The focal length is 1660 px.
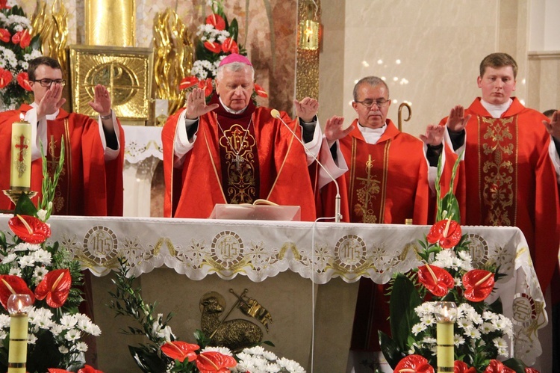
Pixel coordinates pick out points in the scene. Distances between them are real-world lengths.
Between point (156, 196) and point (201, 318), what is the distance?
6938mm

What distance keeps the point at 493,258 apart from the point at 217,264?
1.27 meters

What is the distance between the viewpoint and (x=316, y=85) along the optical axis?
15062mm

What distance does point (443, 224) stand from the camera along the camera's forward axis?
7.03 m

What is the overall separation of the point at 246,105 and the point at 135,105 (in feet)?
11.4

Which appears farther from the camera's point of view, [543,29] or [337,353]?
[543,29]

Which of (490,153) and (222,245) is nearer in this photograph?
(222,245)

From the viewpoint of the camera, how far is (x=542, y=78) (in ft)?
50.0

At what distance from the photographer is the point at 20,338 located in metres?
5.10

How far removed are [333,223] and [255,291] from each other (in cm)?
49

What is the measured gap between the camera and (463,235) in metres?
7.41

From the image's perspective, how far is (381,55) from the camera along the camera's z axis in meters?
15.4

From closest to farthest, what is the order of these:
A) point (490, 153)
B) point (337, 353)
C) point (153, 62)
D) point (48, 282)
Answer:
point (48, 282)
point (337, 353)
point (490, 153)
point (153, 62)

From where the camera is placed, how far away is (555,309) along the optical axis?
10.3 m

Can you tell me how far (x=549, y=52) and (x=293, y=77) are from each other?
235 cm

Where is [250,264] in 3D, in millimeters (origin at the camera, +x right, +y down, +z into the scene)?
(-130, 345, 7289)

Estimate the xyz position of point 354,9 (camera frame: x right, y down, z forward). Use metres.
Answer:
(0.70, -1.66, 15.53)

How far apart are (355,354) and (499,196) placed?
1.61m

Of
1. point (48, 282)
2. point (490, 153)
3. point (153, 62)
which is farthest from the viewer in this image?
point (153, 62)

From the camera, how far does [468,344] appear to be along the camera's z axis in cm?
709

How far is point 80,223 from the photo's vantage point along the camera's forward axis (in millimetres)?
7258

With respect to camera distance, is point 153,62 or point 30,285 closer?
point 30,285

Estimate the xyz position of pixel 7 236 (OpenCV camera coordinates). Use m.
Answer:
(-1.16, 0.21, 7.05)
